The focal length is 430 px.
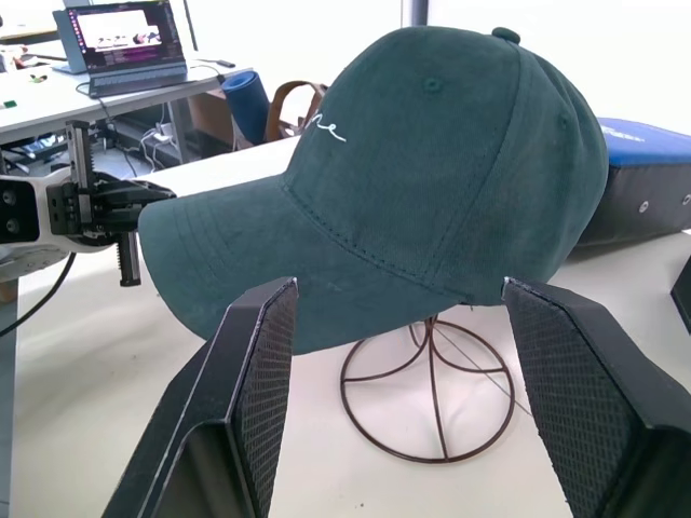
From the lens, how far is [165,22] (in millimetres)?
1124

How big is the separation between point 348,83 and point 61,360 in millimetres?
403

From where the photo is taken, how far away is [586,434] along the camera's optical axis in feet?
0.224

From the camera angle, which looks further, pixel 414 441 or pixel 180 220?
pixel 414 441

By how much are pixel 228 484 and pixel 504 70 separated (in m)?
0.191

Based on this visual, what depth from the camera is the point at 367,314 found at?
20.1 cm

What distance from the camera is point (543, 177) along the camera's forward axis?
18.5 centimetres

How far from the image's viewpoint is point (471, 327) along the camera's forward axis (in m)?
0.443

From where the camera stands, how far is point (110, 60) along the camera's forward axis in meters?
1.124

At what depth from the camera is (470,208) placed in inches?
7.29

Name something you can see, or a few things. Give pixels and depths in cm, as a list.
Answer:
- laptop [119, 37]: 110.6 cm

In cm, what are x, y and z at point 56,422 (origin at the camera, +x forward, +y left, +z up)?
(37.5, 25.3, -14.3)

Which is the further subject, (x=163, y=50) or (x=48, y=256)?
(x=163, y=50)

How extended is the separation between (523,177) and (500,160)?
0.013 meters

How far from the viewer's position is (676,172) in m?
0.481

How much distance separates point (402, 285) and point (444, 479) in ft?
0.661

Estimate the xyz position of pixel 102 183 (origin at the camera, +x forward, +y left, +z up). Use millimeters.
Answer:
(335, 190, 61)

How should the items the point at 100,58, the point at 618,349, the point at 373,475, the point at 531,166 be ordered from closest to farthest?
the point at 618,349 < the point at 531,166 < the point at 373,475 < the point at 100,58
